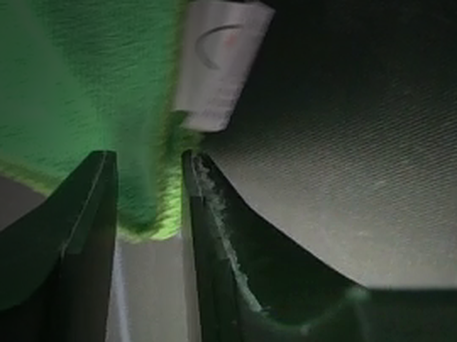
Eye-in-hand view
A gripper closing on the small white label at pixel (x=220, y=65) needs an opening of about 1.5 cm.
